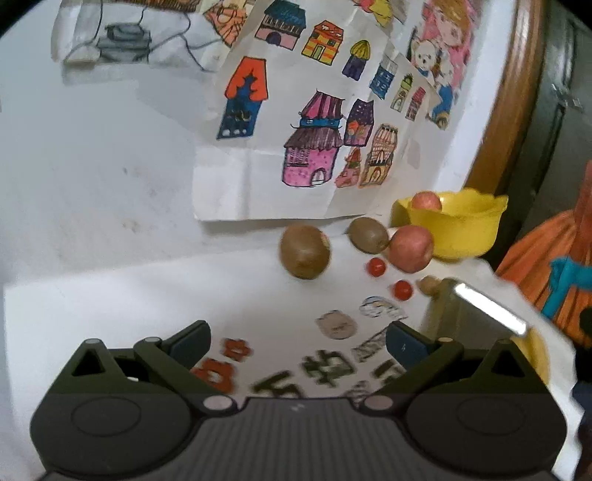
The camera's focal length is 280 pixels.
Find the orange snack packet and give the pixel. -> I don't see the orange snack packet anywhere in the frame.
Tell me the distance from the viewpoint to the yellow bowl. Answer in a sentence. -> From where the picture was taken, the yellow bowl is about 386mm away.
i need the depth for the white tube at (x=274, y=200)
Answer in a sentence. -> I'd need a view that shows the white tube, and this one doesn't.
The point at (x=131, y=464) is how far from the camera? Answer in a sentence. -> The distance between the camera and the point at (x=131, y=464) comes out to 33mm.
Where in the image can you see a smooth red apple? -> (x=411, y=250)
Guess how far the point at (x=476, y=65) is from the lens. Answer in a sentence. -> The range from the camera to the point at (x=476, y=65) is 429mm.
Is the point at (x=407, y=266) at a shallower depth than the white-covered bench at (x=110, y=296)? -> Nope
